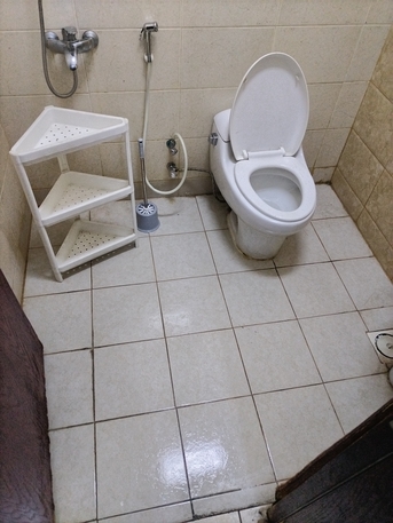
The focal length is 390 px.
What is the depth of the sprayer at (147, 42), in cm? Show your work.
Endpoints: (154, 21), (146, 63)
Actual size ≈ 17.0 cm
Size in pixels = √((154 − 146)² + (63 − 21)²) = 43 px
Distance = focal length × actual size / size in pixels = 390 × 17.0 / 43 = 154.2 cm
